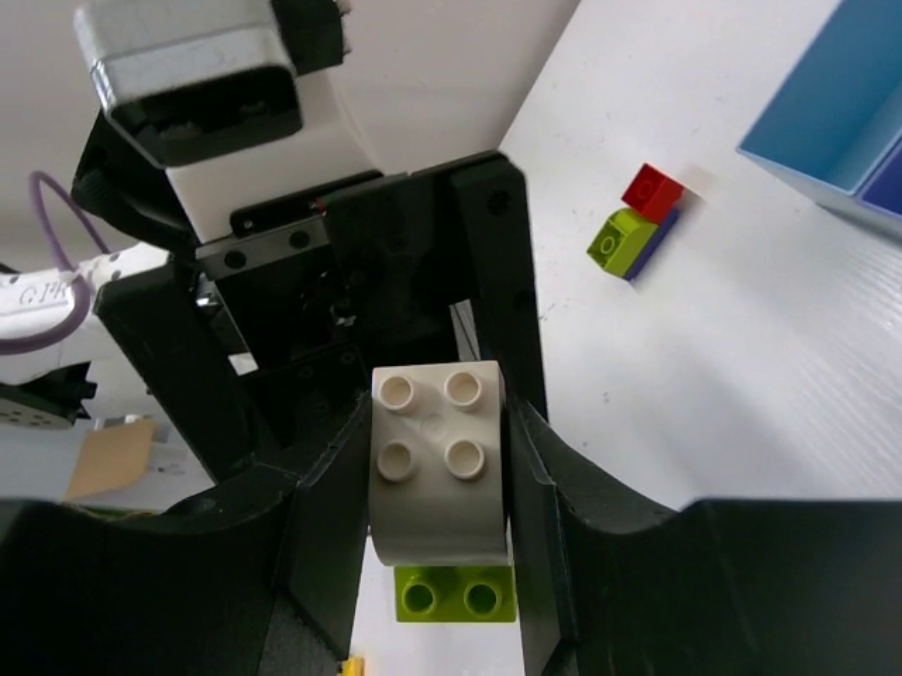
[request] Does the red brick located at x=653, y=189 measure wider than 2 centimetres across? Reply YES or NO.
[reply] YES.
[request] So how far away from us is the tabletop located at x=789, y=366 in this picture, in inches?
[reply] 12.1
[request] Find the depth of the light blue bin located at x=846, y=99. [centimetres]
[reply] 28.8
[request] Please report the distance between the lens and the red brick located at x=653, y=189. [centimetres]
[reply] 39.4
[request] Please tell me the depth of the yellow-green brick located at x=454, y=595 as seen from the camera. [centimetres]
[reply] 13.4
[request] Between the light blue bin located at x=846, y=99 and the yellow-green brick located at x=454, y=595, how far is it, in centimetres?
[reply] 31.7
